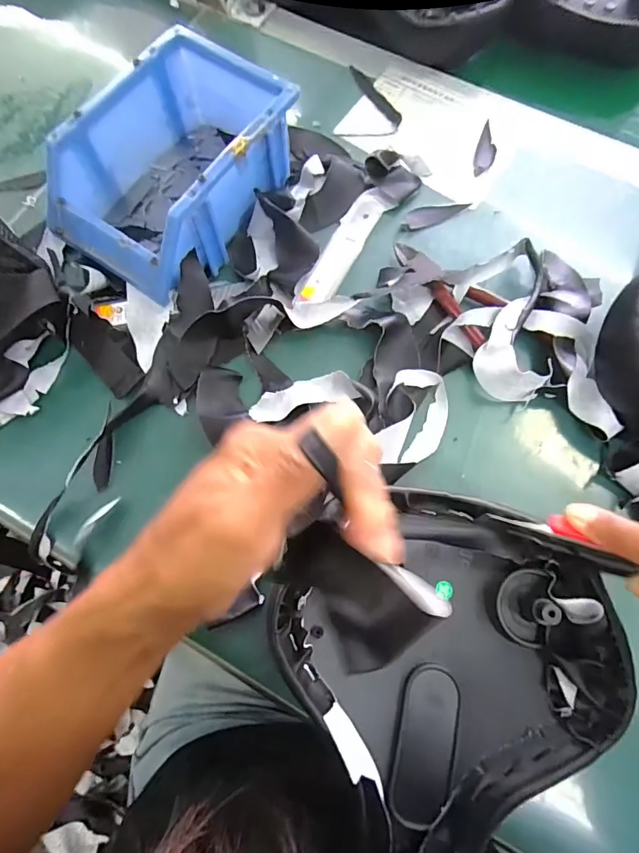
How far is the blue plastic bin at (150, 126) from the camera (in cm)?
34.6
